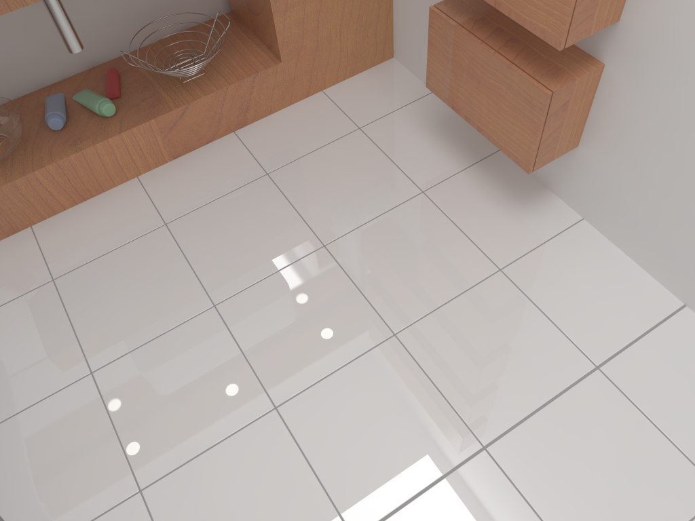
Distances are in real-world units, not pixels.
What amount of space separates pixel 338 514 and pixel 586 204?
1.00 m

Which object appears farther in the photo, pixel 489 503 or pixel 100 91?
pixel 100 91

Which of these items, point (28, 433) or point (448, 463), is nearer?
point (448, 463)

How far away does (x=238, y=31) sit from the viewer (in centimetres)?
196

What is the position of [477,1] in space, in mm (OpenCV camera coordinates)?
(321, -640, 1489)

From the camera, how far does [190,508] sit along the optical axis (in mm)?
1264

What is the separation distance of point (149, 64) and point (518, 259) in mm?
1213

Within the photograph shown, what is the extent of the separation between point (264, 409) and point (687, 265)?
103 centimetres

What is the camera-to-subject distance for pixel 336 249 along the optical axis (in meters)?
1.63

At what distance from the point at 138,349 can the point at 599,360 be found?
1.11 m

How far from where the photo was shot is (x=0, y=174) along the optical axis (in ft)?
5.41

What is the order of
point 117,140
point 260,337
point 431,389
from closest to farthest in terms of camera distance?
point 431,389 < point 260,337 < point 117,140

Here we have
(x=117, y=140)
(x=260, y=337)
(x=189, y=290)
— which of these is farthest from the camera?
(x=117, y=140)

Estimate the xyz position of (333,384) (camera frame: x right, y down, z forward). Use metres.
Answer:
(-0.03, 0.29, 1.40)

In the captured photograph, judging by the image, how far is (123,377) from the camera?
1452 millimetres

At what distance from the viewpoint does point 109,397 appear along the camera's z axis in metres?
1.42

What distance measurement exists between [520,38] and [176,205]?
1040mm

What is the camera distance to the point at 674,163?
1285mm

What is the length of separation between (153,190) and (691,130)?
4.62ft

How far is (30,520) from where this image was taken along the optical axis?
4.17 ft

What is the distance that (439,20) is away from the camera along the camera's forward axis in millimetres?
1483

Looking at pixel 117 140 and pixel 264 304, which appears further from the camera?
pixel 117 140

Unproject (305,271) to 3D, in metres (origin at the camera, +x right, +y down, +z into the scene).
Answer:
(-0.11, 0.03, 1.60)
